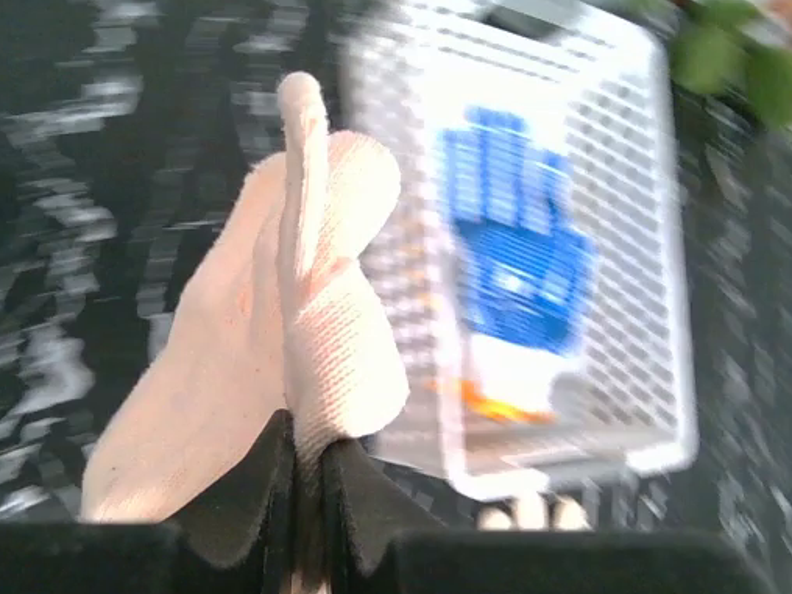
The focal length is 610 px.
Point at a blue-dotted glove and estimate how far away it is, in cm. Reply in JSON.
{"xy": [527, 264], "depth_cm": 41.1}
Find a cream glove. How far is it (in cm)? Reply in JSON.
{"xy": [287, 287], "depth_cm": 12.7}
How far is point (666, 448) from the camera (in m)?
0.39
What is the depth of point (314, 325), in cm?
12.4
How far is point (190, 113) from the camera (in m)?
0.34
